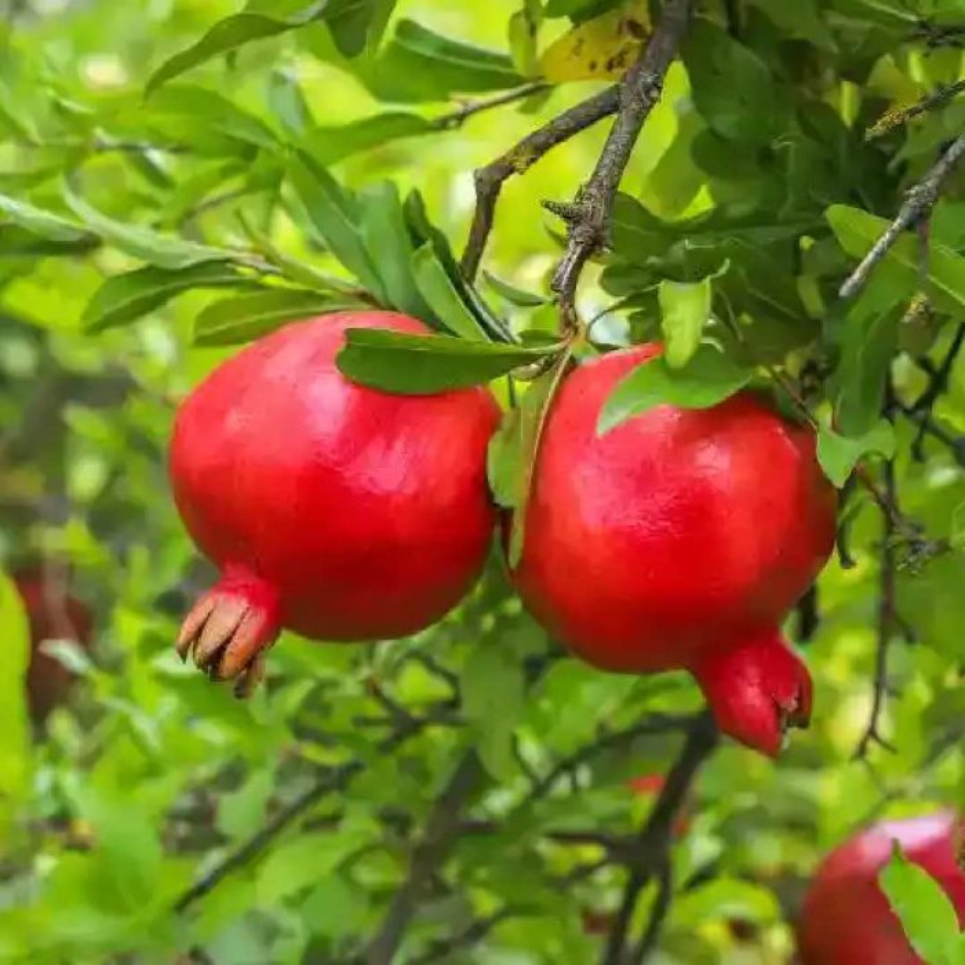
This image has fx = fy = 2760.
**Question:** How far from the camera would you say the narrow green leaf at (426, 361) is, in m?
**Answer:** Somewhere near 0.67 m.

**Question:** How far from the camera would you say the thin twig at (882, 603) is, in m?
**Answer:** Somewhere near 0.83 m.

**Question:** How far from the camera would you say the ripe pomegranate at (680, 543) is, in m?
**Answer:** Somewhere near 0.66 m.

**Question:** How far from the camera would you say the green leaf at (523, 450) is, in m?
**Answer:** Somewhere near 0.68 m.

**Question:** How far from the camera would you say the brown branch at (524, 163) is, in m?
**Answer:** Somewhere near 0.70 m.

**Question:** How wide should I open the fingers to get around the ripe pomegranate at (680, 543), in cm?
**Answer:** About 8 cm.

